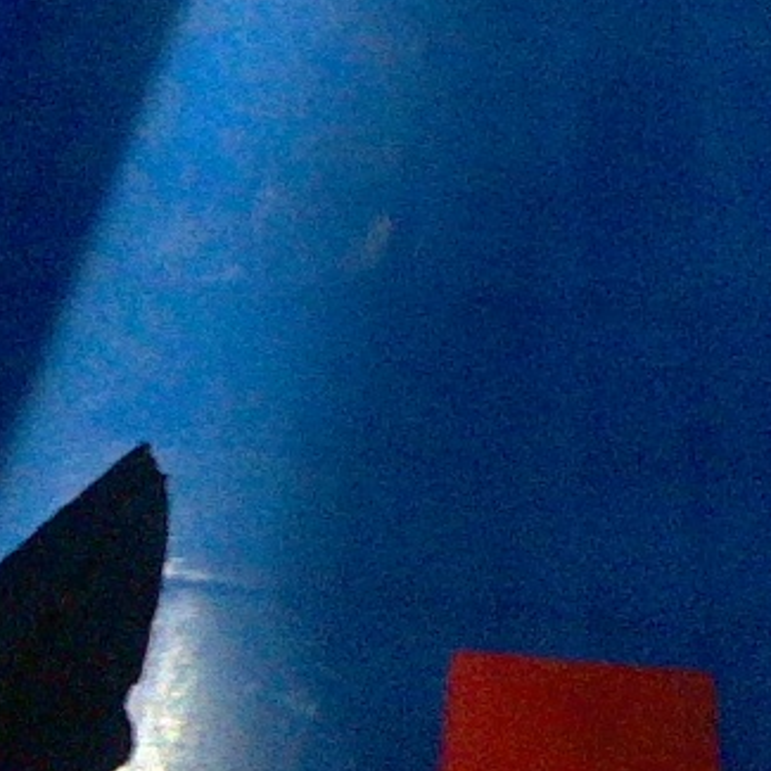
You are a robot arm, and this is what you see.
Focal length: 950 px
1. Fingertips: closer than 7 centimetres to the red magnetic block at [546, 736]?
Yep.
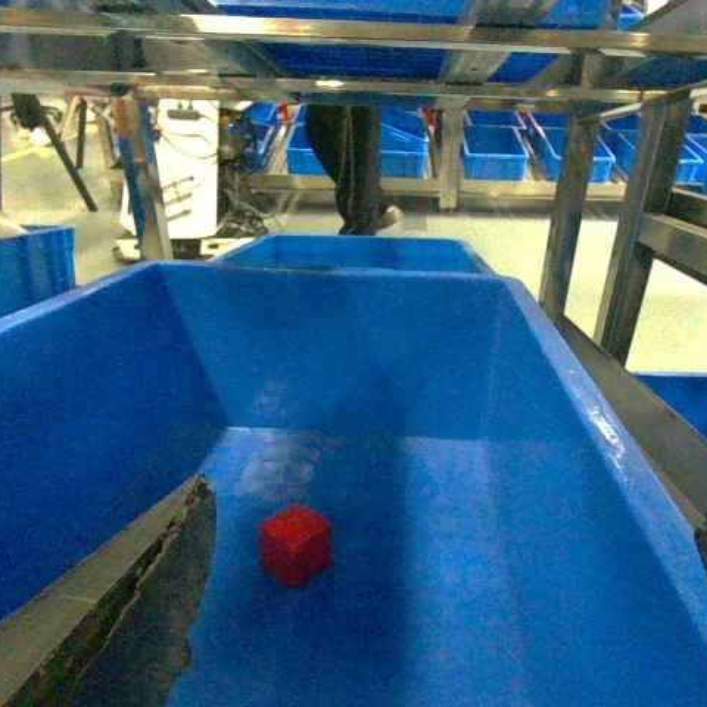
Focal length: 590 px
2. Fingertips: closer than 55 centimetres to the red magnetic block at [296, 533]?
Yep.
